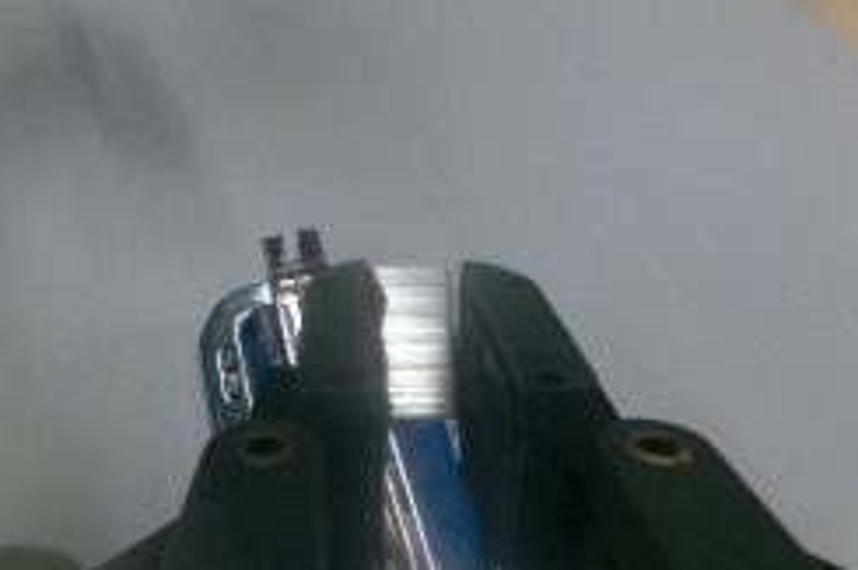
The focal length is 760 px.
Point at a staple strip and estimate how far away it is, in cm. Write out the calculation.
Location: (411, 337)
Opposite edges: (412, 266), (417, 416)
Apparent size = sqrt((417 - 412)^2 + (416 - 266)^2) = 150 px
Real size ≈ 1.9 cm
Distance from the camera = focal length * real size / apparent size = 760 * 1.9 / 150 = 9.6 cm
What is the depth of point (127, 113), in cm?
27.5
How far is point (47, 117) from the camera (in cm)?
27.4
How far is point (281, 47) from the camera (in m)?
0.30
